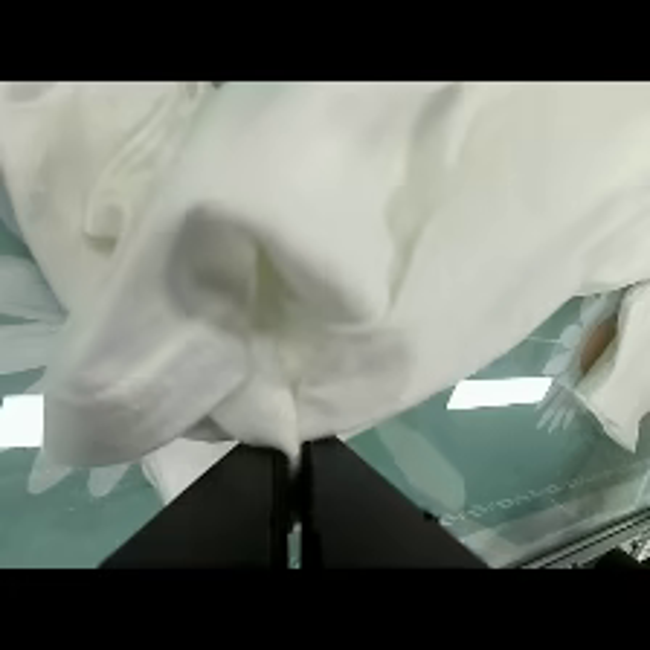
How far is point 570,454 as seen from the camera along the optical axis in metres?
0.483

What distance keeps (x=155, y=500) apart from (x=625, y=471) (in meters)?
0.501

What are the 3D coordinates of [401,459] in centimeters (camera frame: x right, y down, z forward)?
(4.7, 5.8, 32.7)

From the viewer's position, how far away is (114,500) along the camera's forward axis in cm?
21.6

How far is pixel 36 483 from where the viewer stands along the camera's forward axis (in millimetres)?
193

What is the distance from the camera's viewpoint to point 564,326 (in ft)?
1.240

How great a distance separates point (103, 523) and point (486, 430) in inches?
8.81

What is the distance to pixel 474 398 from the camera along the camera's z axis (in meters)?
0.347

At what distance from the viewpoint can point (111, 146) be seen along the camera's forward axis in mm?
163

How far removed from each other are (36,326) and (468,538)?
1.101 feet

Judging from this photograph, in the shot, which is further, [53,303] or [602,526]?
[602,526]

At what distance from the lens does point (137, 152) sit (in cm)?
16.6

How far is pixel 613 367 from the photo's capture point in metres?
0.438

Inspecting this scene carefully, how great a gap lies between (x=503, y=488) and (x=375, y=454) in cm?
15.7

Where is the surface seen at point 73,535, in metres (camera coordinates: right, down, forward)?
(-0.069, 0.061, 0.212)

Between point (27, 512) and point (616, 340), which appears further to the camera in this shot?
point (616, 340)

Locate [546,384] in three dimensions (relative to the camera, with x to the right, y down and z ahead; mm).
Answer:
(140, 28, 400)

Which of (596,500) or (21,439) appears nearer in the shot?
(21,439)

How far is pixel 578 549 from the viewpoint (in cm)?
59.8

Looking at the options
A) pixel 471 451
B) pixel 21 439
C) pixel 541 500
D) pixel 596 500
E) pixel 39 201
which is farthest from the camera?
pixel 596 500

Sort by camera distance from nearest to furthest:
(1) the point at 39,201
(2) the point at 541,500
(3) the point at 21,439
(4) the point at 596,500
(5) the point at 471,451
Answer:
(1) the point at 39,201 → (3) the point at 21,439 → (5) the point at 471,451 → (2) the point at 541,500 → (4) the point at 596,500

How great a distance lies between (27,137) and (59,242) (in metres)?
0.024

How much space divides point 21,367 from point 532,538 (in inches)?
17.46
